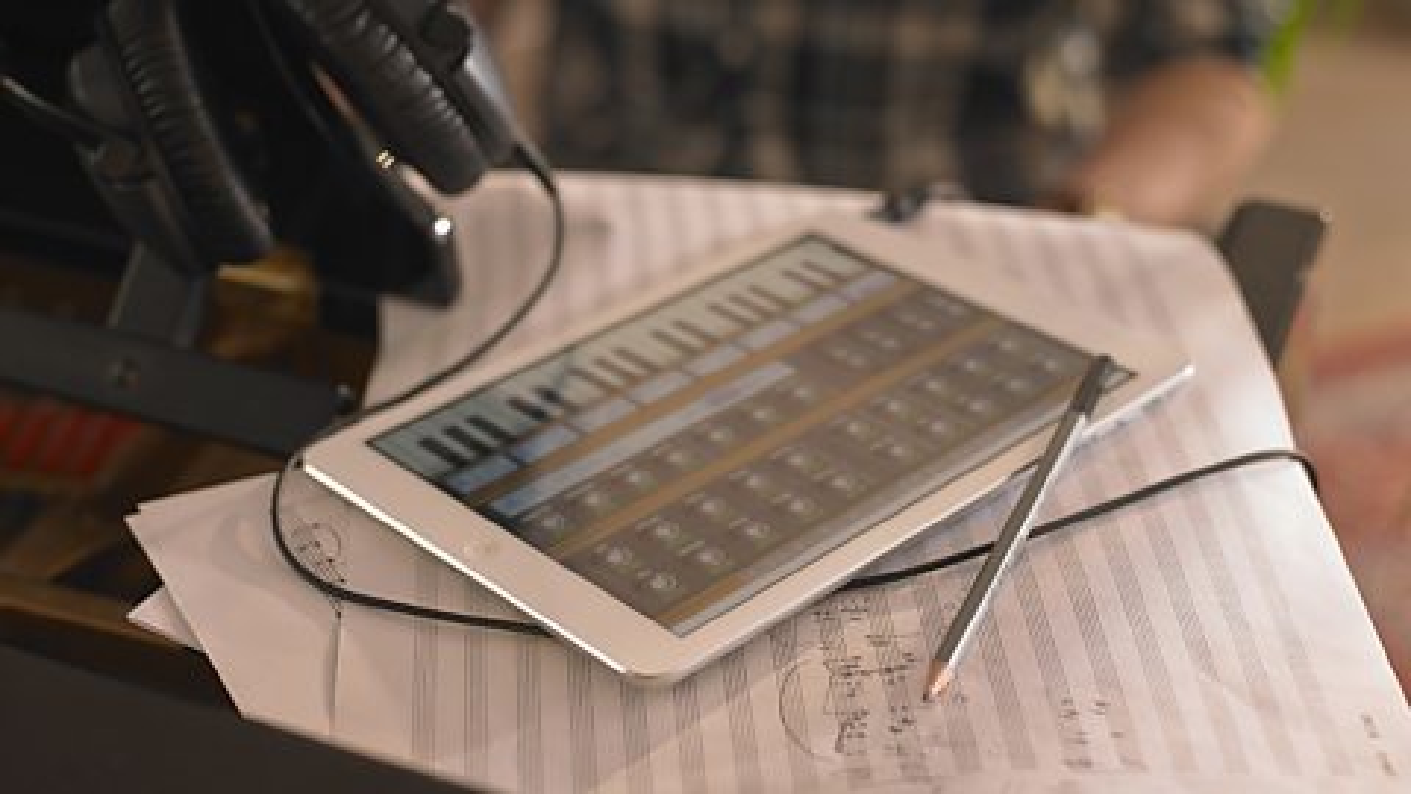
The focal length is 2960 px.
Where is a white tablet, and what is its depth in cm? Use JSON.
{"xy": [730, 439], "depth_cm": 89.4}
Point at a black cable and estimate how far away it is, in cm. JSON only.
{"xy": [856, 583], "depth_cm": 85.2}
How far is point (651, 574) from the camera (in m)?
0.84
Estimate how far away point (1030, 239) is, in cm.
104.0
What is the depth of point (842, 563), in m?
0.84
